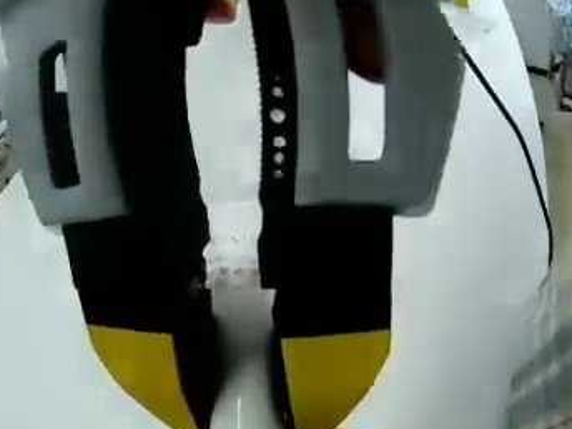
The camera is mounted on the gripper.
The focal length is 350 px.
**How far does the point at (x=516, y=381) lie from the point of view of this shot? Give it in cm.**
about 19.3cm

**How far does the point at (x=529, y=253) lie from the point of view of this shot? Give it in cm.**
about 25.9cm

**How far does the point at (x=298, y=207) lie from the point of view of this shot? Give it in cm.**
about 5.9cm

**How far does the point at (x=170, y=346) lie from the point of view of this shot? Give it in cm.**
about 6.7cm

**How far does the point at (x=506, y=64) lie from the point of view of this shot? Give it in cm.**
about 47.4cm

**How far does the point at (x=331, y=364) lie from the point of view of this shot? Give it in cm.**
about 6.5cm

